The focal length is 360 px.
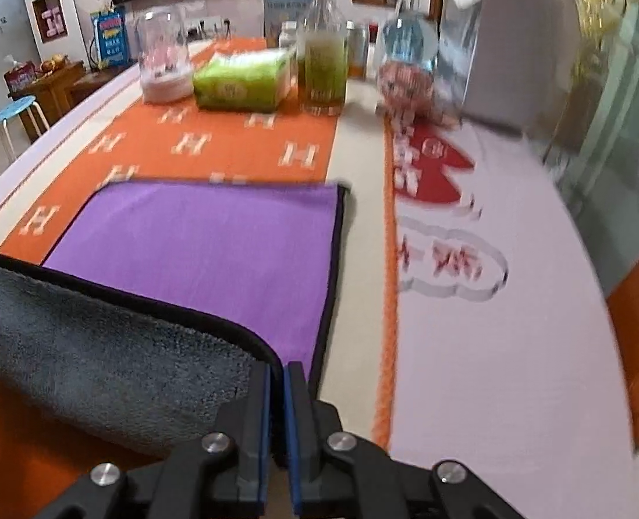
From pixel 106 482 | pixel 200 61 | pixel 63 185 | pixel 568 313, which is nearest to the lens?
pixel 106 482

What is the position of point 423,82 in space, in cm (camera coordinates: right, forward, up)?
(16.2, 47.2, 26.3)

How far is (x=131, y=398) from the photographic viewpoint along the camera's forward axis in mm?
129

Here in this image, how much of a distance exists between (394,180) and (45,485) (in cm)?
45.2

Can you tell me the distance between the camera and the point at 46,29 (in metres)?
1.686

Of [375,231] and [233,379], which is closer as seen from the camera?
[233,379]

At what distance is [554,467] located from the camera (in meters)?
0.196

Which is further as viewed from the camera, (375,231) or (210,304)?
(375,231)

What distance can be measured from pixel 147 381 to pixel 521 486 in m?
0.255

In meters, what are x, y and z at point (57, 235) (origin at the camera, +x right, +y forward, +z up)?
(-0.293, 0.322, 0.032)

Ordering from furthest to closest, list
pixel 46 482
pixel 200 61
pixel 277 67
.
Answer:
pixel 200 61
pixel 277 67
pixel 46 482

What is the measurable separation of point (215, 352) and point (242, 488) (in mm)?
76

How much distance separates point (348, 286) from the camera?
0.297 meters

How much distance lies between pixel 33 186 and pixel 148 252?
0.288 metres

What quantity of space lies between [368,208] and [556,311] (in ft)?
0.730

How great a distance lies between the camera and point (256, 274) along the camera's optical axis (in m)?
0.293

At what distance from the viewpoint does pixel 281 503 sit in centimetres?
18.1

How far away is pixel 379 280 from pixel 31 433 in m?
0.316

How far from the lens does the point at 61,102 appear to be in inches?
70.96

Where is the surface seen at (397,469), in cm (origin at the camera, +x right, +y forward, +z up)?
(1.9, 6.8, -4.6)

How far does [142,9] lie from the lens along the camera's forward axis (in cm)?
176.2

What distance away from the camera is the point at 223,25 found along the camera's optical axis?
187.7cm

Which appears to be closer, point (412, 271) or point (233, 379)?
point (233, 379)
